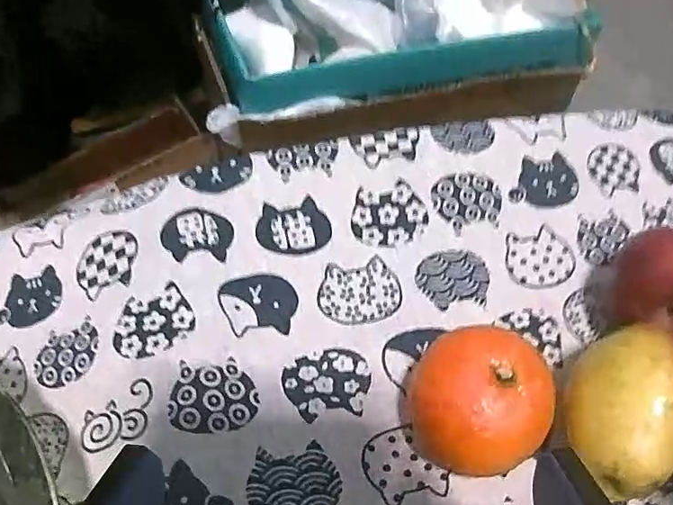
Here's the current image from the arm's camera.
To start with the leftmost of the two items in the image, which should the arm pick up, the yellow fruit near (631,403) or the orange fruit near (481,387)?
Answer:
The orange fruit
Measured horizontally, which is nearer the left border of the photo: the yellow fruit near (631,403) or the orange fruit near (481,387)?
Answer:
The orange fruit
